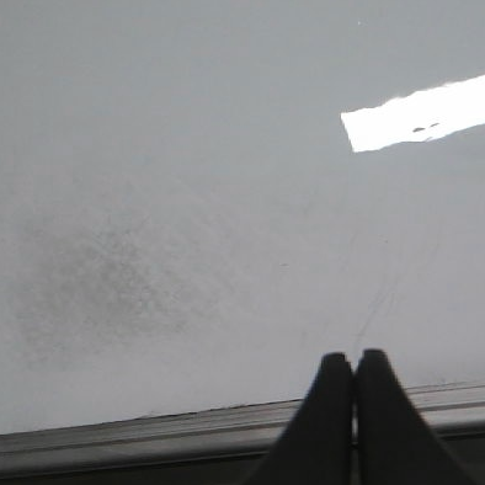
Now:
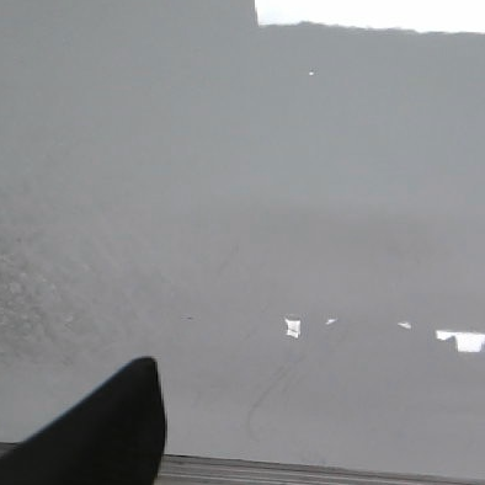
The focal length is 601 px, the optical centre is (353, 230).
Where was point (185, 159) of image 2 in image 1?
[259, 127]
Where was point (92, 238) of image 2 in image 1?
[188, 214]
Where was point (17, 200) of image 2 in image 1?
[123, 198]
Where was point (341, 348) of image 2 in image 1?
[436, 260]
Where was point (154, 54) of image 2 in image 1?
[221, 51]
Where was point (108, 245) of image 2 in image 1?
[203, 217]
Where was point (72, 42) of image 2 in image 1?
[155, 61]
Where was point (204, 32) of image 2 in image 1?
[261, 21]
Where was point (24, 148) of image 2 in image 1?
[125, 154]
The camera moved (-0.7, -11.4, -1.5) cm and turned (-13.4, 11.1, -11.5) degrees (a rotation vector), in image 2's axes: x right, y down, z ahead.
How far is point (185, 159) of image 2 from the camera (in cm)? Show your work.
In image 1: (259, 127)
Lens distortion: small
Corrected for the turn = (259, 127) rotated by (13.4, -11.1, 11.5) degrees = (163, -68)
Disparity in y = -68 - 159 = -227 px
Pixels from centre = -68 - 230 = -298 px
Depth = (focal length · move down - pixels from centre · move ahead) / disparity = (601 · (-11.4) - (-298) · (-1.5)) / (-227) = (-6851.4 - 447) / (-227) = -7298.4 / (-227) = 32.2 cm
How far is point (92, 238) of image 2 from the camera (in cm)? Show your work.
In image 1: (188, 214)
Lens distortion: small
Corrected for the turn = (188, 214) rotated by (13.4, -11.1, 11.5) degrees = (67, 13)
Disparity in y = 13 - 238 = -225 px
Pixels from centre = 13 - 230 = -217 px
Depth = (focal length · move down - pixels from centre · move ahead) / disparity = (601 · (-11.4) - (-217) · (-1.5)) / (-225) = (-6851.4 - 325.5) / (-225) = -7176.9 / (-225) = 31.9 cm
